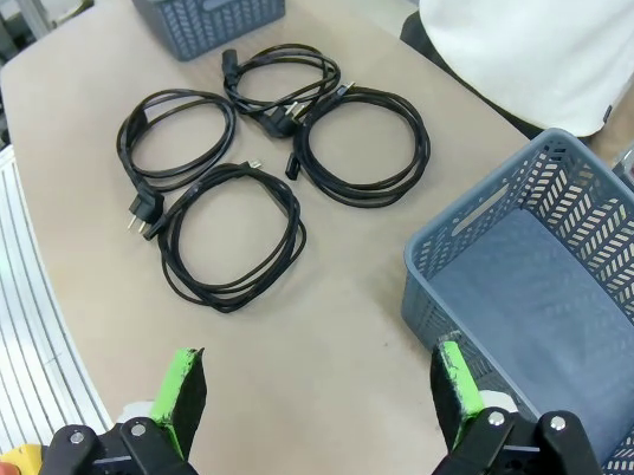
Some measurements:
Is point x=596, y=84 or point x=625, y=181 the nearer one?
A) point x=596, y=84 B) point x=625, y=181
A) point x=596, y=84
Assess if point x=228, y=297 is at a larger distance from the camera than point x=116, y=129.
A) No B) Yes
A) No
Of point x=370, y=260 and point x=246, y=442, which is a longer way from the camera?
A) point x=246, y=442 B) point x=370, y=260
B) point x=370, y=260
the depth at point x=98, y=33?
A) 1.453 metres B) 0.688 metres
B) 0.688 metres
